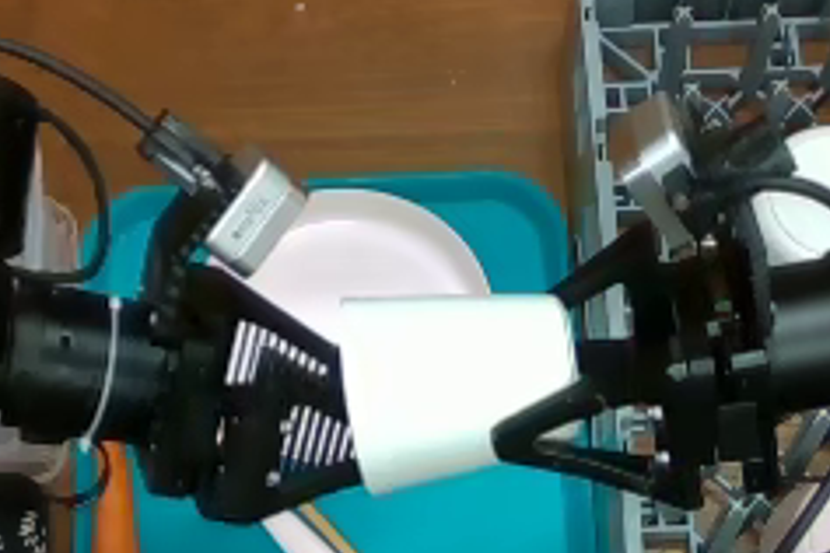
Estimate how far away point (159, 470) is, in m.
0.593
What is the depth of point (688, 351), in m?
0.560
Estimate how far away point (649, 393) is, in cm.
56.0
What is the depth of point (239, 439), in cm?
58.1
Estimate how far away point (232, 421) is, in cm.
57.8
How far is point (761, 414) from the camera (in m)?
0.563
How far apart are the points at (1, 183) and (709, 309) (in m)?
0.266
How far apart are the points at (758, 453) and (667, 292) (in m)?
0.079
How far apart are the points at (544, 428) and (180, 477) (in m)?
0.137
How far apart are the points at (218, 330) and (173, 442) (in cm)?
6.0
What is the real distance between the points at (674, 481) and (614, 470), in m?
0.023
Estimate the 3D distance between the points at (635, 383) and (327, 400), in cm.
11.6
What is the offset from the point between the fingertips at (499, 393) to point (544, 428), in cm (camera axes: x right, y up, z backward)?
1.6, -1.4, 3.3
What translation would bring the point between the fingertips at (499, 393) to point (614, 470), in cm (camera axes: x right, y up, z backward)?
4.2, -3.0, 2.6
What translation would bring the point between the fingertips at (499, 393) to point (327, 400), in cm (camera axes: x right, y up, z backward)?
-6.5, -0.4, 2.2
